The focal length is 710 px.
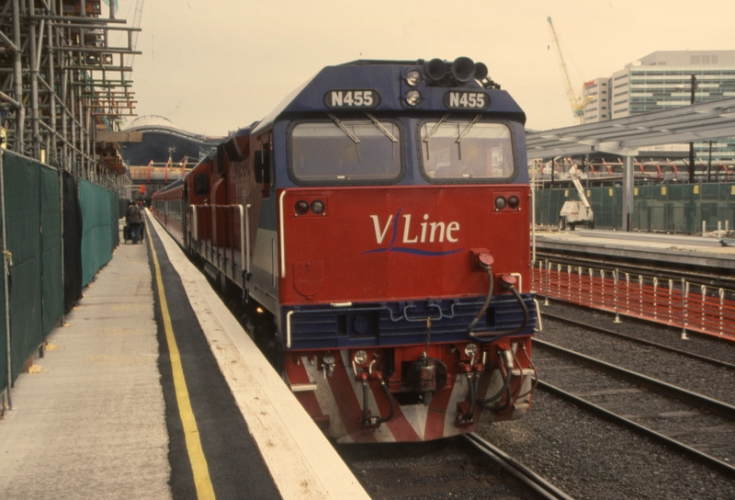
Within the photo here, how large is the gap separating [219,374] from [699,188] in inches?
1184

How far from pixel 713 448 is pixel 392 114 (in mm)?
4863

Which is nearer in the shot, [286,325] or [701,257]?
[286,325]

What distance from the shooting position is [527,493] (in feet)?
20.0

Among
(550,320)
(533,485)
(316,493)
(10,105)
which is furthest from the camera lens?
(550,320)

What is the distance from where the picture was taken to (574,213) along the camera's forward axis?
1583 inches

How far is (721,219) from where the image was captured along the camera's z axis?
30375 millimetres

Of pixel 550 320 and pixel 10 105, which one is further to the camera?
pixel 550 320

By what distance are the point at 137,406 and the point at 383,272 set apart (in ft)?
7.90

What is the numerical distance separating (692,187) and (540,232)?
9.35 meters

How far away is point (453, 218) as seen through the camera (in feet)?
22.0

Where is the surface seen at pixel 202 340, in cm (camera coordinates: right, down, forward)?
(-189, 103, 815)

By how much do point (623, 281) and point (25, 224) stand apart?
14.6 metres

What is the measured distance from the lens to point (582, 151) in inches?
1302

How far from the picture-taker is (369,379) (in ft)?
21.7

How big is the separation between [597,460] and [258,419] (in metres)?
3.72

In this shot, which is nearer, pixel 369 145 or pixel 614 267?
pixel 369 145

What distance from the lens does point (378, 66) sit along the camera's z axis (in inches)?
263

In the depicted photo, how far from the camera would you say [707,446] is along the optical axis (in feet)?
24.9

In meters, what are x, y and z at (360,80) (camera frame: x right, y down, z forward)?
(-0.06, -1.57, 6.62)

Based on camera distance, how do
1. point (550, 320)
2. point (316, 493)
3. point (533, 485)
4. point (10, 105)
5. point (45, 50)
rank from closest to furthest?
1. point (316, 493)
2. point (533, 485)
3. point (10, 105)
4. point (550, 320)
5. point (45, 50)

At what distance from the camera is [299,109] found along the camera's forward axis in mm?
6480

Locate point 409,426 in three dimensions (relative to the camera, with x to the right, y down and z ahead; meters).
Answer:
(0.40, 1.69, 6.79)
